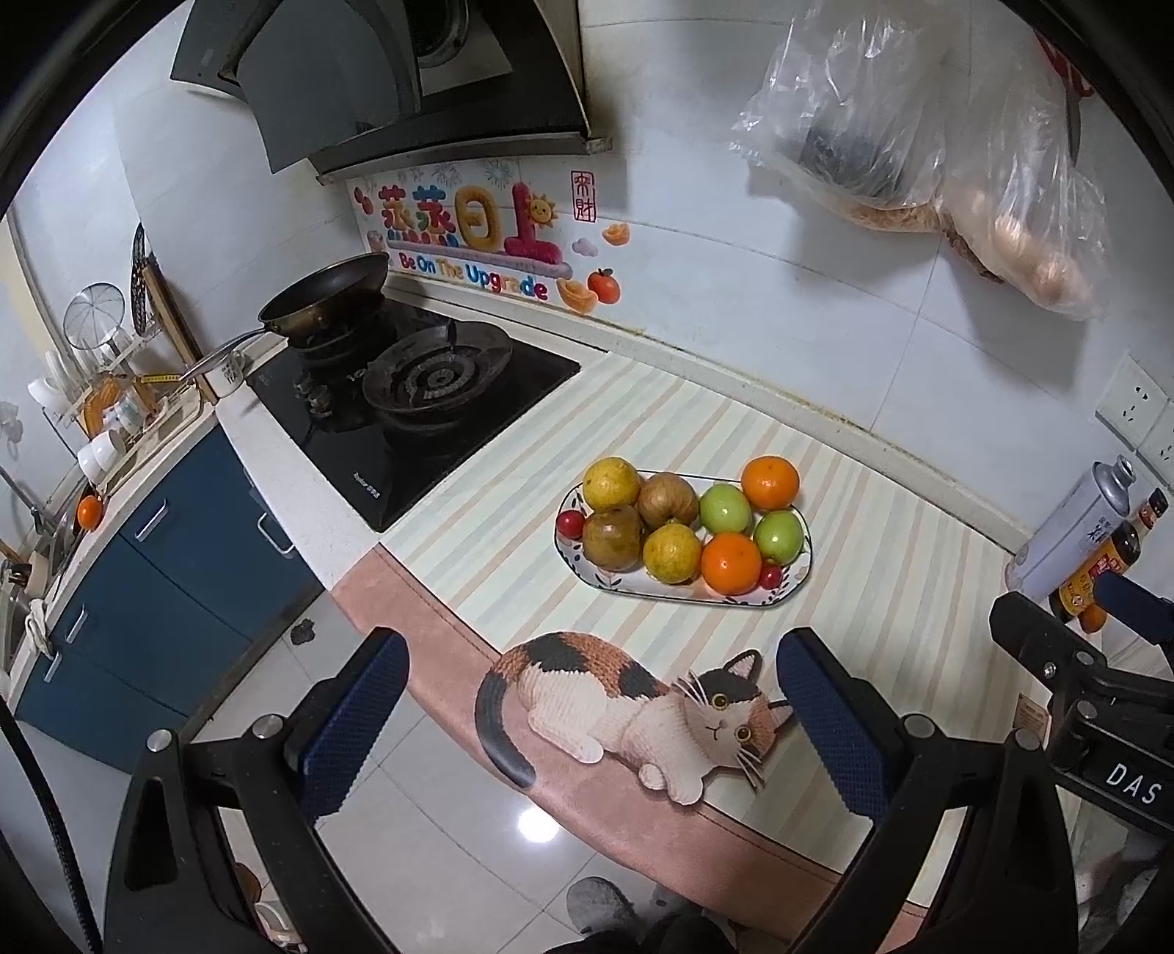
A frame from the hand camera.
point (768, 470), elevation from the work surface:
3.0 inches
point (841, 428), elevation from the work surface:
1.4 inches
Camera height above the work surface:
16.6 inches
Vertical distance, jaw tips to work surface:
11.7 inches
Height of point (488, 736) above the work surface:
0.0 inches
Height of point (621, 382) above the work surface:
0.0 inches
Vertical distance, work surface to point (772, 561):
1.3 inches
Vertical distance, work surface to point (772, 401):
1.1 inches
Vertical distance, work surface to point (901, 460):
1.4 inches
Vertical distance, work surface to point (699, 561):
1.7 inches
